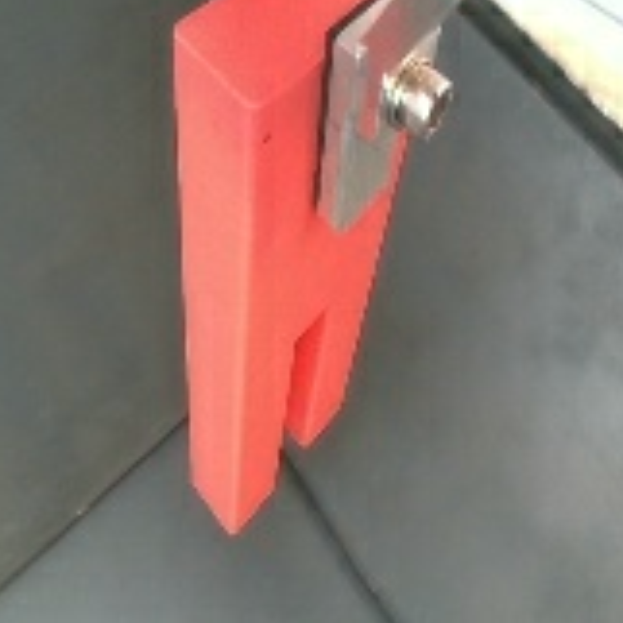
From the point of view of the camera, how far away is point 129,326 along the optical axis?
1.055 ft

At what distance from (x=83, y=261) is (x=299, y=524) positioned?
16.3 cm

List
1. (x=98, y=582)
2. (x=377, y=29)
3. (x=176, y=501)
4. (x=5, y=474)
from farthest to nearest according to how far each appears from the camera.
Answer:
(x=176, y=501) > (x=98, y=582) > (x=5, y=474) > (x=377, y=29)

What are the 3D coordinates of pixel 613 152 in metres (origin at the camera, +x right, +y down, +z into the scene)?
(0.142, -0.057, 0.295)

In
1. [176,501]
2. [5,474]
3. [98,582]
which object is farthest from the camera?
[176,501]

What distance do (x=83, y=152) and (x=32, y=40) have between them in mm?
45

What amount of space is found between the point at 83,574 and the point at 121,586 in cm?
2.1

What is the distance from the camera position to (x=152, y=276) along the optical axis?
0.325m

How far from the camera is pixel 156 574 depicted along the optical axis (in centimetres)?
32.6

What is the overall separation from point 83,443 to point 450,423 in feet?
0.630

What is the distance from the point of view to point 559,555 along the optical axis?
301 millimetres

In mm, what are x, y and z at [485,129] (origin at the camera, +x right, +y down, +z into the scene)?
(88, -70, 313)

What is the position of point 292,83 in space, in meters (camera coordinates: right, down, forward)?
(-0.004, -0.033, 0.117)

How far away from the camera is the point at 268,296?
0.153 metres

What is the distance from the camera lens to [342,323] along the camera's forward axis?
8.11 inches

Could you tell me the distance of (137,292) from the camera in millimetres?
322

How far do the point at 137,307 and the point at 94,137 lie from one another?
7.2 cm

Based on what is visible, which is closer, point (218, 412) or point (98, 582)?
point (218, 412)

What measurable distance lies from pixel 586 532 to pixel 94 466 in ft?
0.809

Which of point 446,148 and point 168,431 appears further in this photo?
point 168,431

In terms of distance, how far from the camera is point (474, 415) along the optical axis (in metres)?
0.315

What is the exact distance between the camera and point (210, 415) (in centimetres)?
19.3
